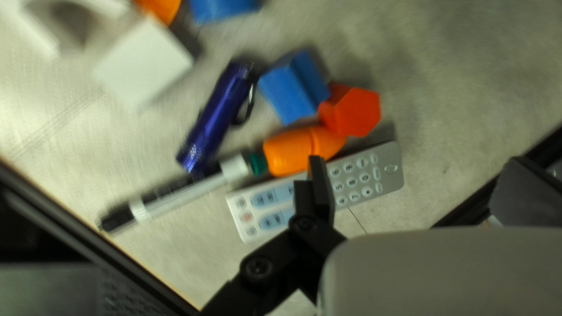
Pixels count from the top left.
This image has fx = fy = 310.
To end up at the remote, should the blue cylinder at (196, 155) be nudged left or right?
right
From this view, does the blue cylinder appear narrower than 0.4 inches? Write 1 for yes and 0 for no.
0
